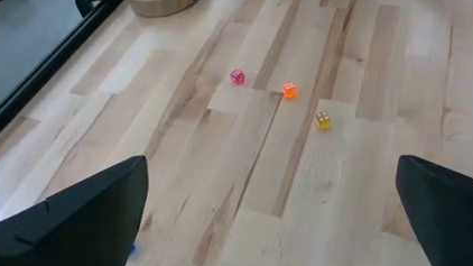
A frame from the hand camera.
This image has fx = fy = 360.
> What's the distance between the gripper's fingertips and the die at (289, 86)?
0.340 metres
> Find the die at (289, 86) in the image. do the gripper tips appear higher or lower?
lower
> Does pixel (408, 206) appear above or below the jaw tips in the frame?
below
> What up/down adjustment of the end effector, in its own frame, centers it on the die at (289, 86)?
down: 0.075 metres
